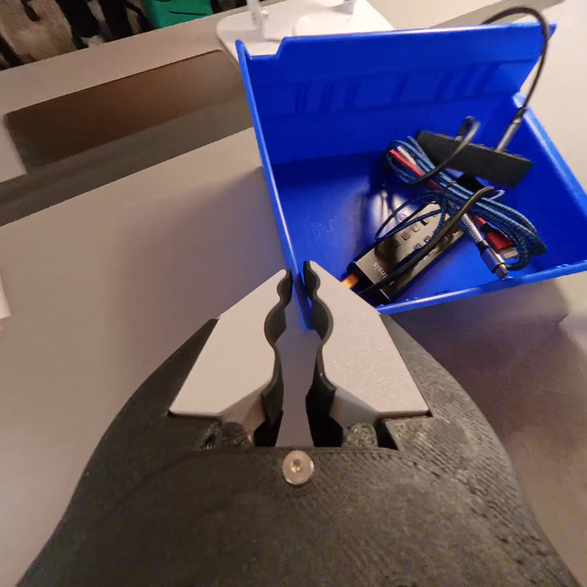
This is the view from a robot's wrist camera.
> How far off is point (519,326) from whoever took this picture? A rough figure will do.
About 0.24 meters.
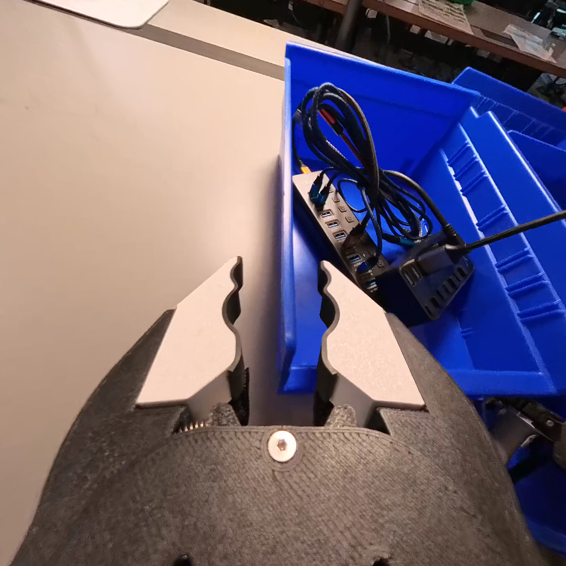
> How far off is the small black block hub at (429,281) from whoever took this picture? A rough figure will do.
About 0.19 meters.
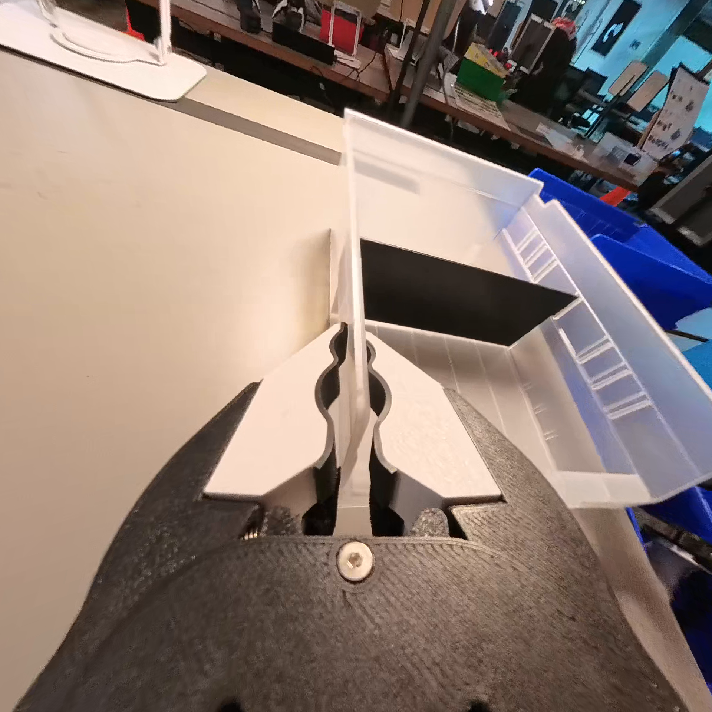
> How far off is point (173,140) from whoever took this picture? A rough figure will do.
About 0.33 meters.
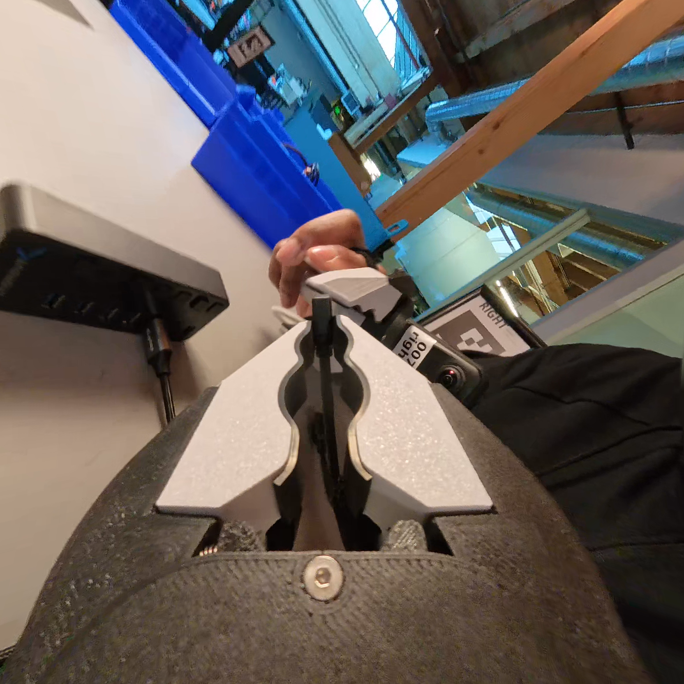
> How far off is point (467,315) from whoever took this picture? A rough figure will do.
About 0.84 meters.
